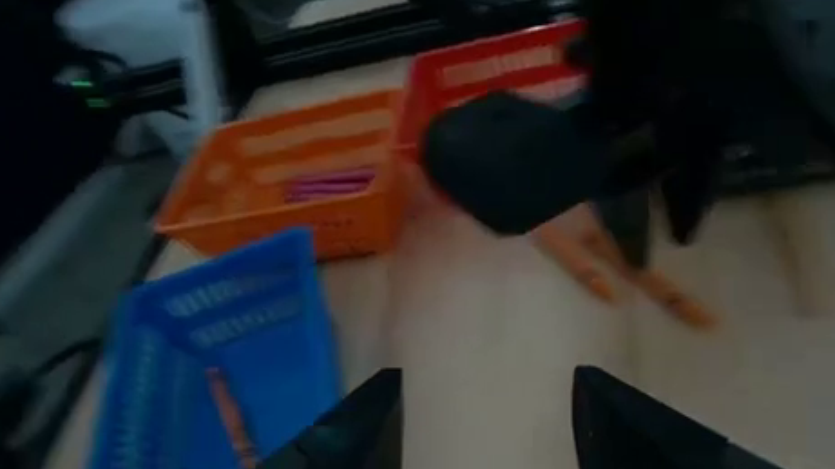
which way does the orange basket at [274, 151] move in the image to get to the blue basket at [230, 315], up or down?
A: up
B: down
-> B: down
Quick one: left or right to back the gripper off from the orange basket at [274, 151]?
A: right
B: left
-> A: right
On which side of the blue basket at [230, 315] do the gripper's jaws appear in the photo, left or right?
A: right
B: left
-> A: right
